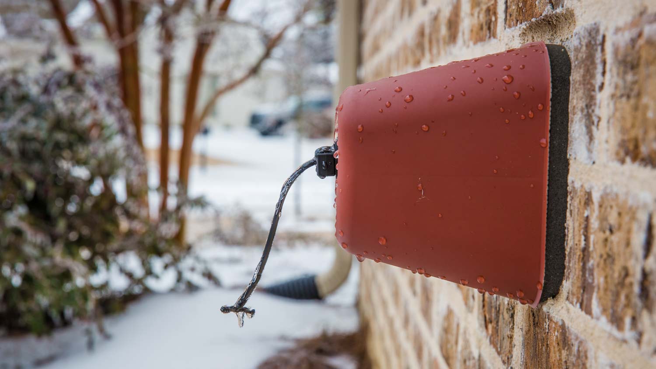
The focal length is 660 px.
Operator: Distance to the bare tree trunk located at column 165, row 113 exceeds distance to the point at column 455, row 210 by how much (inches)? Round it. Spell it out.
Robot: Eighty-four inches
Operator: Estimate how far from the lens the point at column 5, row 88 is. In inches, please. Round it. Spell it out.
Robot: Fifty-seven inches
Operator: please estimate depth for the red faucet cover
In inches, please. Round it. Spell it out.
Robot: Fifteen inches
Operator: I'd like to know how much farther the point at column 61, row 158 is than the point at column 528, row 227 from where the camera is. In inches, please. Round it. Spell it out.
Robot: Forty-three inches
